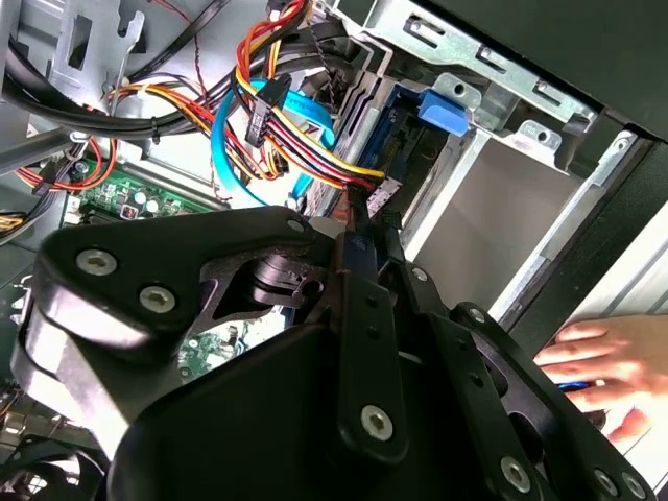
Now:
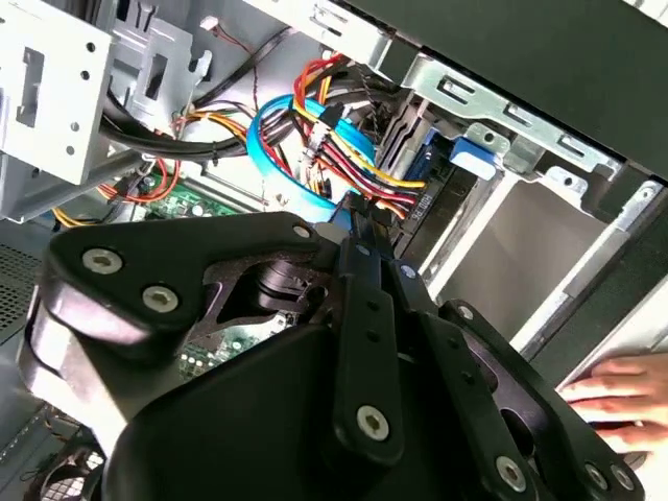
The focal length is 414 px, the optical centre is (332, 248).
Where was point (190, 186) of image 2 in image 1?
[130, 171]
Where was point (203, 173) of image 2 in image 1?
[143, 157]
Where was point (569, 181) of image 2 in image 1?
[542, 135]
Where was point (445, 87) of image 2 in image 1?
[412, 28]
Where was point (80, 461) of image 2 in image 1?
[22, 486]
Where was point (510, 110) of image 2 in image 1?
[483, 54]
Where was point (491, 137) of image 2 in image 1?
[461, 89]
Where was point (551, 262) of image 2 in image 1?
[521, 228]
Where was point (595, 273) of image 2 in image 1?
[572, 233]
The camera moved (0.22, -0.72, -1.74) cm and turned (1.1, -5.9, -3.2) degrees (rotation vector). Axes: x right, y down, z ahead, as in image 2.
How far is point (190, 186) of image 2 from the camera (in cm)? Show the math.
In image 1: (130, 171)
Lens distortion: small
Without the rotation = (130, 171) rotated by (-1.1, 5.9, 3.2) degrees = (185, 173)
Disparity in y = 173 - 186 = -13 px
Pixels from centre = 173 - 248 = -75 px
Depth = (focal length · move down - pixels from centre · move ahead) / disparity = (414 · (-0.72) - (-75) · (-1.74)) / (-13) = (-298.08 - 130.5) / (-13) = -428.58 / (-13) = 33.0 cm
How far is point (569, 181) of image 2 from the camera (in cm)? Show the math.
In image 1: (542, 135)
Lens distortion: small
Without the rotation = (542, 135) rotated by (-1.1, 5.9, 3.2) degrees = (604, 151)
Disparity in x = 604 - 569 = 35 px
Pixels from centre = 604 - 332 = 272 px
Depth = (focal length · move right - pixels from centre · move ahead) / disparity = (414 · 0.22 - 272 · (-1.74)) / 35 = (91.08 - (-473.28)) / 35 = 564.36 / 35 = 16.1 cm
